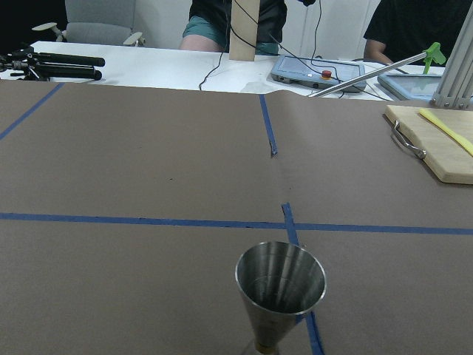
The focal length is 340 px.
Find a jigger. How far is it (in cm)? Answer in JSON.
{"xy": [279, 276], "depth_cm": 20.7}
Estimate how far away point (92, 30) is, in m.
2.085
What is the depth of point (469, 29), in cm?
62.6
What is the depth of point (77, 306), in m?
0.287
